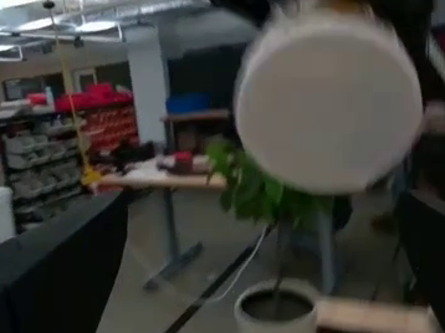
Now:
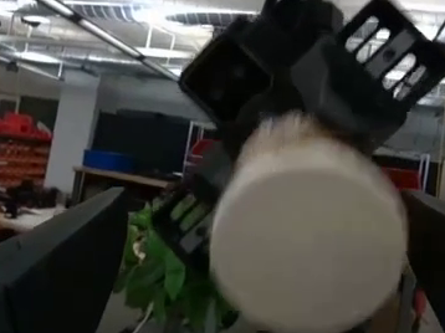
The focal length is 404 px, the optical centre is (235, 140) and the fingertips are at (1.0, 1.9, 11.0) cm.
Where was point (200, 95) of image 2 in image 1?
[236, 2]
